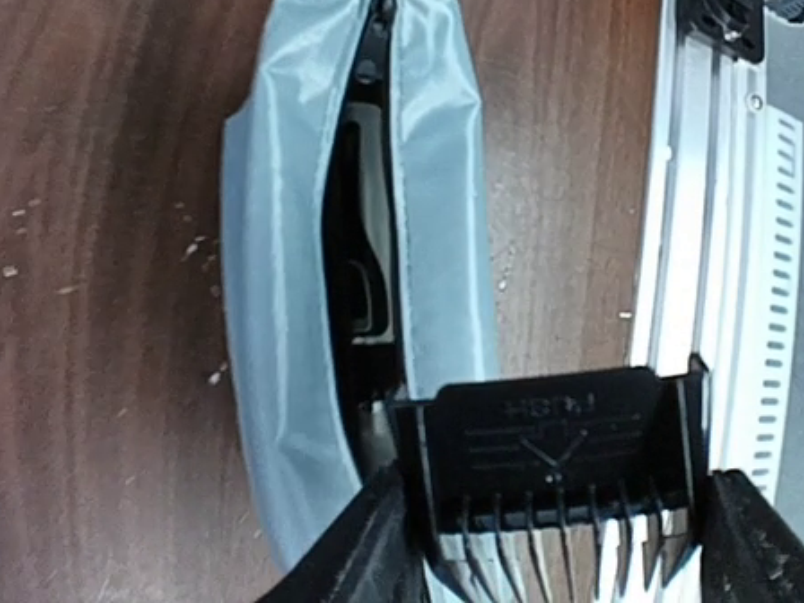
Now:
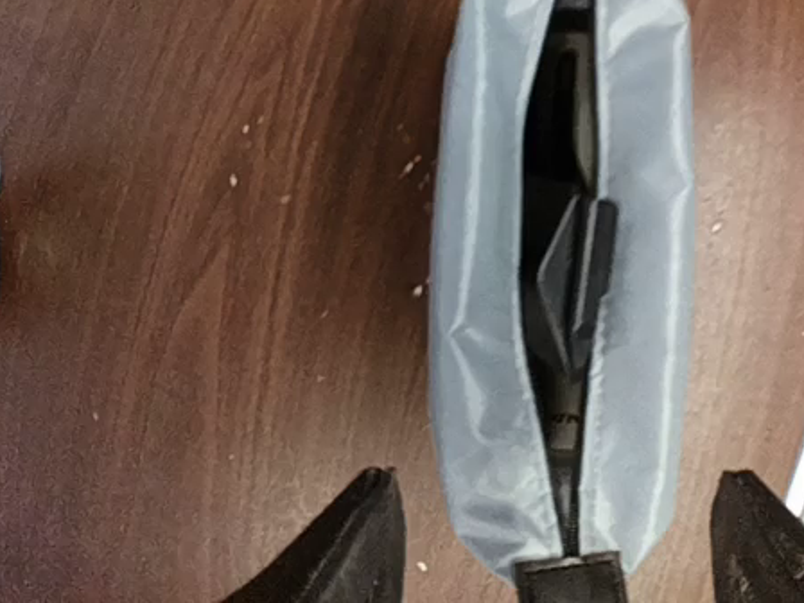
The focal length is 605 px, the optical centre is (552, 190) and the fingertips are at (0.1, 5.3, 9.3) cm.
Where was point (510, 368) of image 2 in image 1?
[338, 470]
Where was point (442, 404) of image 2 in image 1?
[276, 518]
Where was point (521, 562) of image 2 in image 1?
out of view
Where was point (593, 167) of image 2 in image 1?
[391, 256]
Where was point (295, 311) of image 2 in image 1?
[91, 411]
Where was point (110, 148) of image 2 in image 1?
out of view
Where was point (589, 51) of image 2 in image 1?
[381, 132]
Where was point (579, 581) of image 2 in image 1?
out of view
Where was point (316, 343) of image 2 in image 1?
[119, 444]
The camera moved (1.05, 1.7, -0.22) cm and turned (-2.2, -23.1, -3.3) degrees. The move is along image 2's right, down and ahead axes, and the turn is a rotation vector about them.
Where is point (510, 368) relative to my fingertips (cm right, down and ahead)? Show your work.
Same point in image 1: (338, 470)
Lens distortion: too large to triangulate
Estimated depth ~ 14.7 cm
Right of the camera ~ -1.1 cm
Down from the camera ~ 4.5 cm
Offset = (right, down, depth) - fingertips = (-1.1, 4.5, 14.7) - (0.1, 5.3, 9.3) = (-1.2, -0.8, 5.4) cm
Would the fingertips close on that exact spot? no
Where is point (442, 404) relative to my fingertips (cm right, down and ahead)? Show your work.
Same point in image 1: (276, 518)
Lens distortion: too large to triangulate
Estimated depth ~ 14.3 cm
Right of the camera ~ -2.8 cm
Down from the camera ~ 5.4 cm
Offset = (right, down, depth) - fingertips = (-2.8, 5.4, 14.3) - (0.1, 5.3, 9.3) = (-2.9, 0.1, 5.0) cm
Would the fingertips close on that exact spot? no
